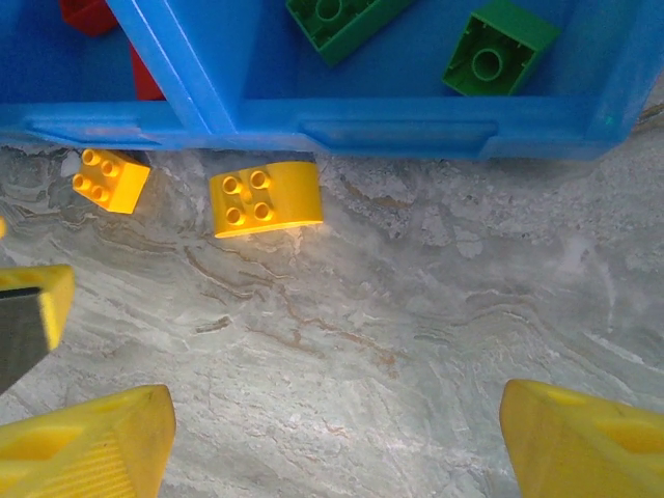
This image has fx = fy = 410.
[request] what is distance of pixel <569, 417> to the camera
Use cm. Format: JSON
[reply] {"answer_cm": 7.1}
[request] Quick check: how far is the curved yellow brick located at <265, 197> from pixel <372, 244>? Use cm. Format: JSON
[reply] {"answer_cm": 6.0}
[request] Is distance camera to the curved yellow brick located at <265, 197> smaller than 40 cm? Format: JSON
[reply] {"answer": true}
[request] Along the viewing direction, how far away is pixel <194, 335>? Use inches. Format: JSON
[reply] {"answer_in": 9.5}
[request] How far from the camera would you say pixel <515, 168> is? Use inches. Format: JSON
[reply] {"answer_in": 7.4}
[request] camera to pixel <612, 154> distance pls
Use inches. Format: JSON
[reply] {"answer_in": 7.0}
